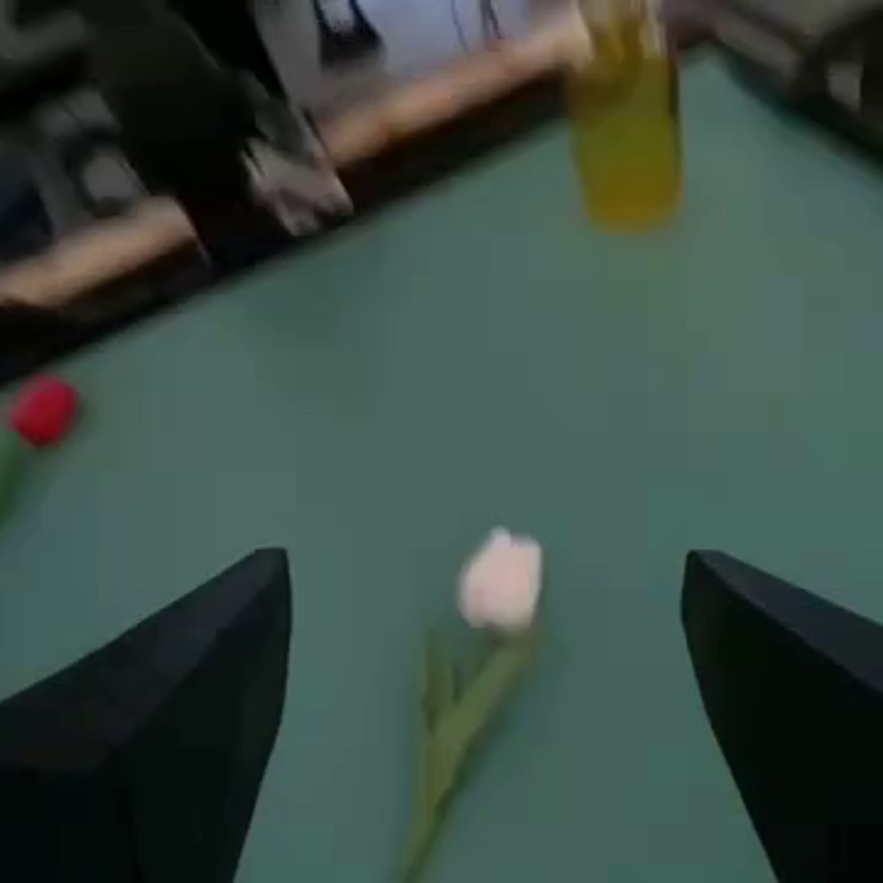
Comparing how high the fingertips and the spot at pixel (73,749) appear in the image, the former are higher.
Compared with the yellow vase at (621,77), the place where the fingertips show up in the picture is lower.
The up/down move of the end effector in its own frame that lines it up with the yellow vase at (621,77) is 92 millimetres up.
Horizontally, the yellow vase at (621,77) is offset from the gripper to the right.
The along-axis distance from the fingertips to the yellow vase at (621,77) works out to 374 millimetres.
